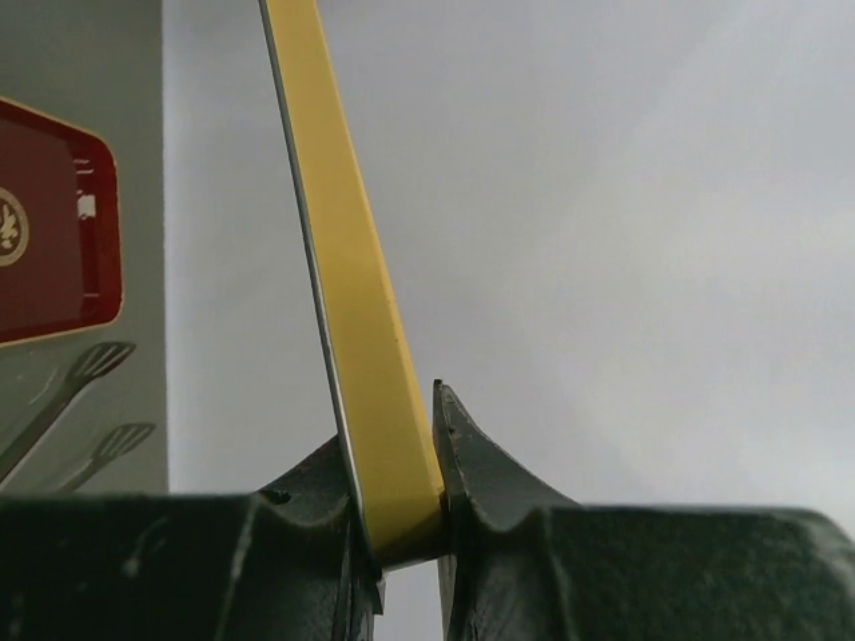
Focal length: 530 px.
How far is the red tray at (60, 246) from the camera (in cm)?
42.9
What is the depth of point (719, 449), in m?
0.668
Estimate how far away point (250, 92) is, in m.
0.632
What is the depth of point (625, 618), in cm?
3.0
